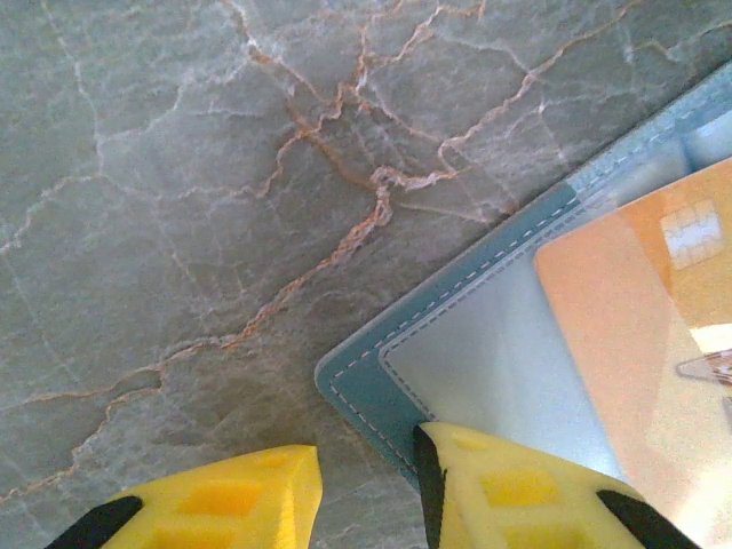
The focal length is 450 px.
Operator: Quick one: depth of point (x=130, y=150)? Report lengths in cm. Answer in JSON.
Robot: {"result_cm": 7.2}
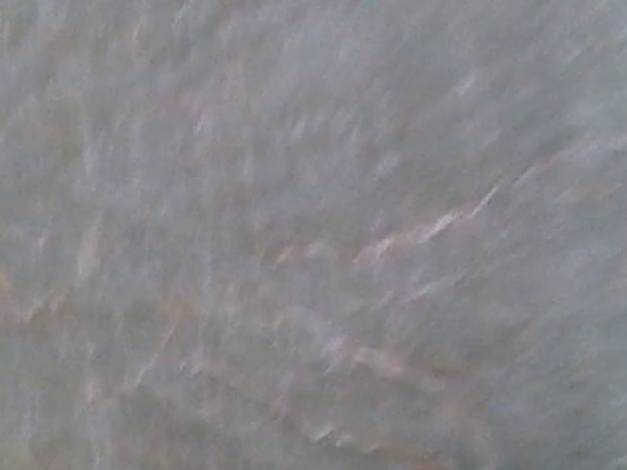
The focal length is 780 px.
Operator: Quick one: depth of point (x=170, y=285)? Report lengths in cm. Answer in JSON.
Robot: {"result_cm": 22.4}
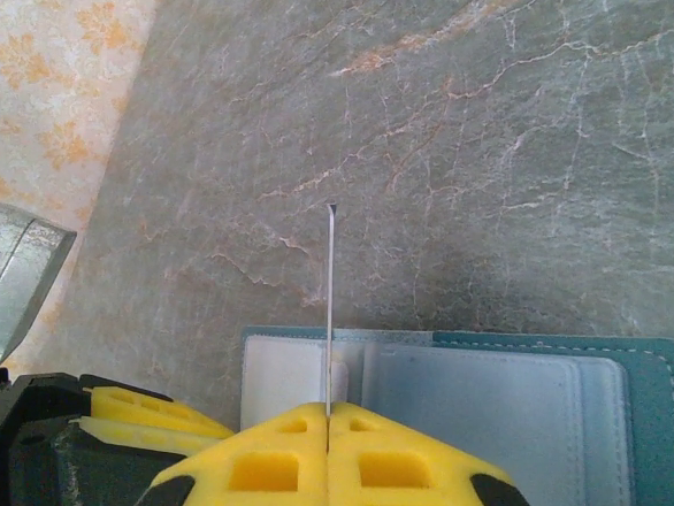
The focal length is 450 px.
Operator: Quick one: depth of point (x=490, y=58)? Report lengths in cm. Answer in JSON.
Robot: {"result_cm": 14.3}
